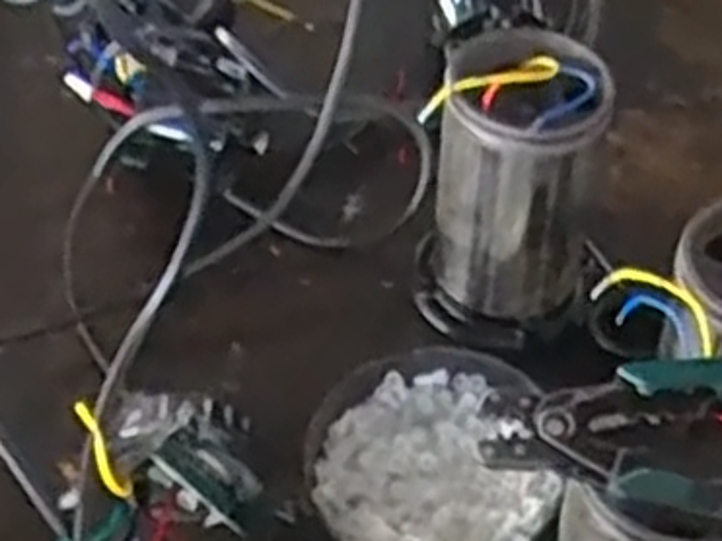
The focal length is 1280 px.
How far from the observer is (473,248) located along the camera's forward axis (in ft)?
2.395

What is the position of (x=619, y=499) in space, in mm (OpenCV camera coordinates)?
(104, 92, 503)

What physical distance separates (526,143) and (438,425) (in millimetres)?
170

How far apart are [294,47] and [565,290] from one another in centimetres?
28.8

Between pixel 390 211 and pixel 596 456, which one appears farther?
pixel 390 211

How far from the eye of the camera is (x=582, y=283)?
80.2 centimetres

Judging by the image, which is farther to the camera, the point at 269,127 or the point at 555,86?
the point at 269,127

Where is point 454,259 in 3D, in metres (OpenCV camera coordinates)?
(0.055, -0.006, 0.750)

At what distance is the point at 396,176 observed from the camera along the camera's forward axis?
881 mm

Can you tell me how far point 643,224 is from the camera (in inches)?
34.99

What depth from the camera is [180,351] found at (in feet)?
2.630

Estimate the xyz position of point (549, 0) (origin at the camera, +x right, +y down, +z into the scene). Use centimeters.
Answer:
(13.9, -19.8, 93.4)

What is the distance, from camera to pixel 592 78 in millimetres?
691

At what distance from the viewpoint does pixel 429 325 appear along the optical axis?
0.786 metres

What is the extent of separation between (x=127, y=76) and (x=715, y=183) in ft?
1.338

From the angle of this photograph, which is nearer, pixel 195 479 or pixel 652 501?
pixel 652 501

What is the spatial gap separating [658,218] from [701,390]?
37.6 cm

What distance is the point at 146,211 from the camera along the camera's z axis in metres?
0.851

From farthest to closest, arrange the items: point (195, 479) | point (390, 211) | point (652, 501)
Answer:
point (390, 211), point (195, 479), point (652, 501)

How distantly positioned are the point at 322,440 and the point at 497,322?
0.432ft

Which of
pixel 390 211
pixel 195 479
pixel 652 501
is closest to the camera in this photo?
pixel 652 501

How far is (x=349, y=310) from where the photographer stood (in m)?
0.819

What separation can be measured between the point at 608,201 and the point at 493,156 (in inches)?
9.33
